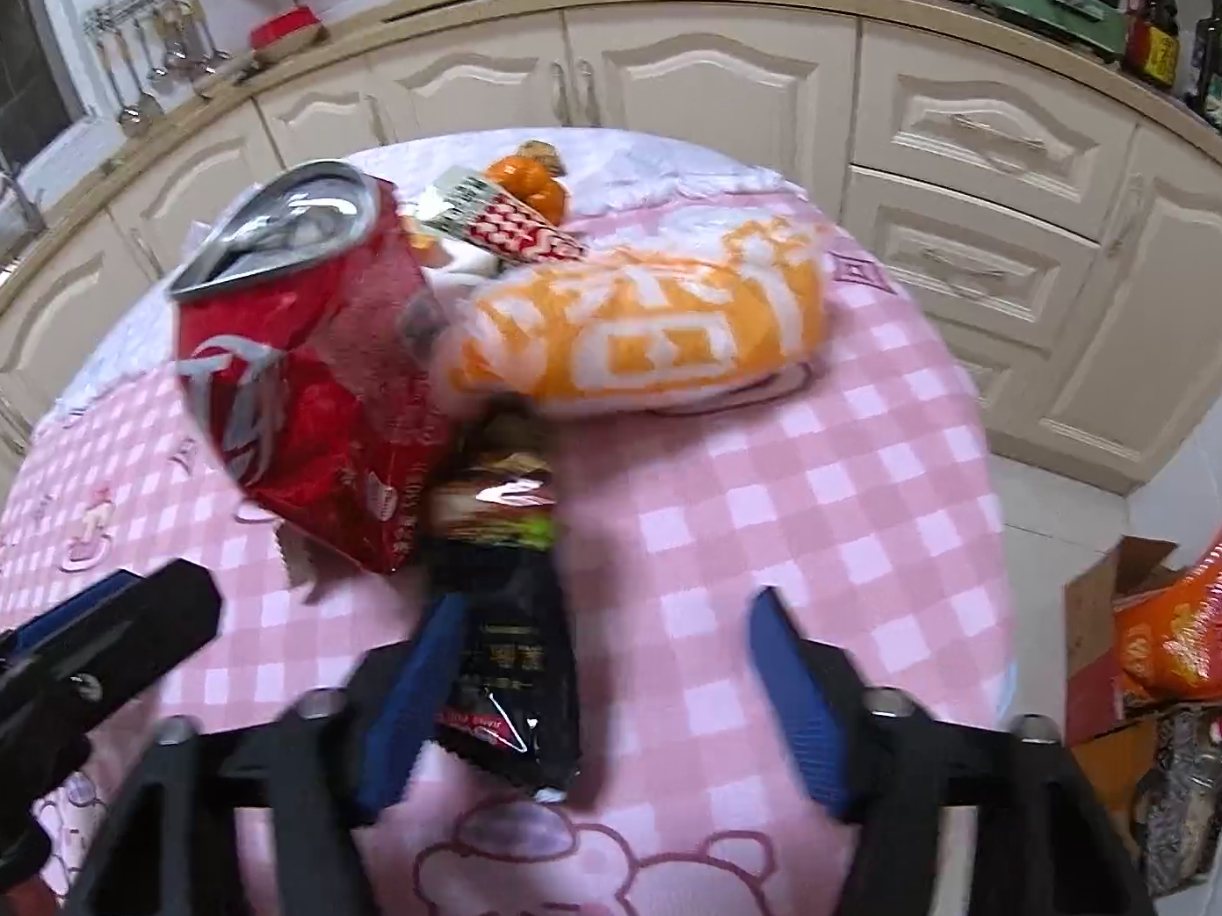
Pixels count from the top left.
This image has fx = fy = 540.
Locate a crushed red can with one point. Answer: 305,357
Can you see an orange snack bag? Answer: Yes.
